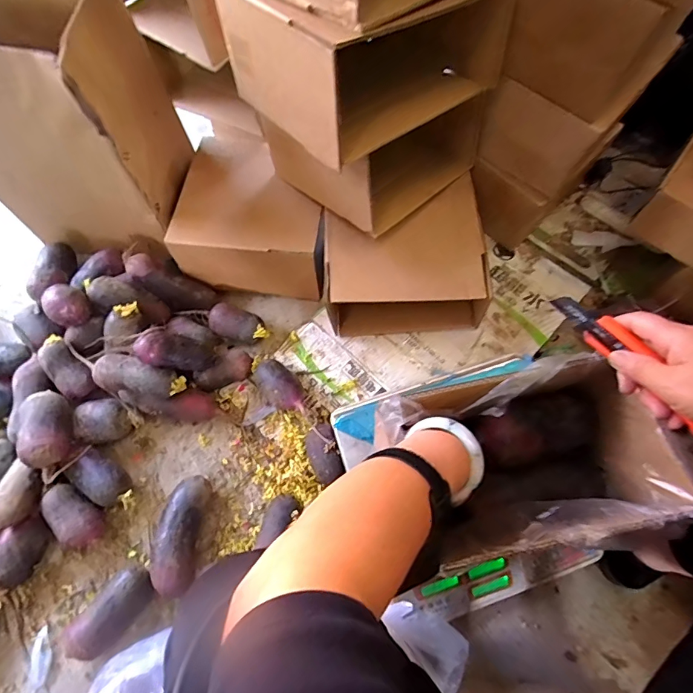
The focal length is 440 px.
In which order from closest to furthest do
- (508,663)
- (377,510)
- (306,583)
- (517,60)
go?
1. (306,583)
2. (377,510)
3. (508,663)
4. (517,60)

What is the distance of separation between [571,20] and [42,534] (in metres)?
1.067

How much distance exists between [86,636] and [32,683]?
127 mm

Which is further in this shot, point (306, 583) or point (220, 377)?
point (220, 377)

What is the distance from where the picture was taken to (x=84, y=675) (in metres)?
0.627

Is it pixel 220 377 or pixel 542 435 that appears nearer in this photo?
pixel 542 435

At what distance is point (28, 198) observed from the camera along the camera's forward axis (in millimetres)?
762

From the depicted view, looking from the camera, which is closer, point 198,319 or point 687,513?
point 687,513

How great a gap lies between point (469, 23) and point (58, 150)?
2.025 feet

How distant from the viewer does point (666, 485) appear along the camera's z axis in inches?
15.36

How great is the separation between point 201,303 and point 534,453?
0.609m

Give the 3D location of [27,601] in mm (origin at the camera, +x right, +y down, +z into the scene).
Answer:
(-482, 385, 659)

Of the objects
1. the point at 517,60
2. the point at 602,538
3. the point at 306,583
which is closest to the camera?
the point at 306,583

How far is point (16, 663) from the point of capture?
62.5 centimetres

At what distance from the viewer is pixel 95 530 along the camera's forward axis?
2.148 feet

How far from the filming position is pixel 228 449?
0.741 m

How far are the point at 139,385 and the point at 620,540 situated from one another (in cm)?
64.4

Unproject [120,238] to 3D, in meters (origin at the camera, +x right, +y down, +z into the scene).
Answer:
(-0.420, -0.200, 0.810)

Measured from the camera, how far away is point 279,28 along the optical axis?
1.551 feet

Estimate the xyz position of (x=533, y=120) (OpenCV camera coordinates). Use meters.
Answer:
(0.278, -0.338, 0.651)

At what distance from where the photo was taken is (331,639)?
16.8 centimetres

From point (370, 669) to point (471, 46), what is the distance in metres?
0.729

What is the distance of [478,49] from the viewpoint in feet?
2.015
